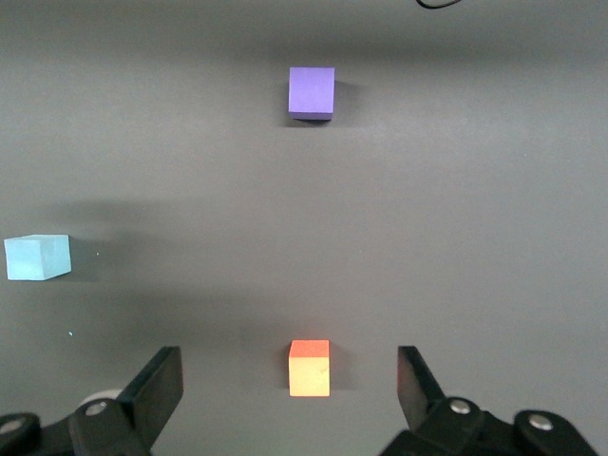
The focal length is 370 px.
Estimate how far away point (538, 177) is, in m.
0.557
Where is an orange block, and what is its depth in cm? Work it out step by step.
Pixel: (311, 368)
Edges: (309, 340), (309, 396)
Apparent size = 396 − 340 = 56 px
True size ≈ 8.3 cm
Distance = focal length × true size ÷ apparent size = 370 × 8.3 ÷ 56 = 54.8 cm
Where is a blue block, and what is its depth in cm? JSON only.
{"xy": [37, 256], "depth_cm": 55.4}
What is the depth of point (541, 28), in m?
0.532
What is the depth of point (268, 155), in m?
0.572
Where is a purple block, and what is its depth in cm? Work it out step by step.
Pixel: (313, 93)
Edges: (289, 93), (334, 94)
Apparent size = √((334 − 289)² + (94 − 93)²) = 45 px
True size ≈ 6.1 cm
Distance = focal length × true size ÷ apparent size = 370 × 6.1 ÷ 45 = 50.2 cm
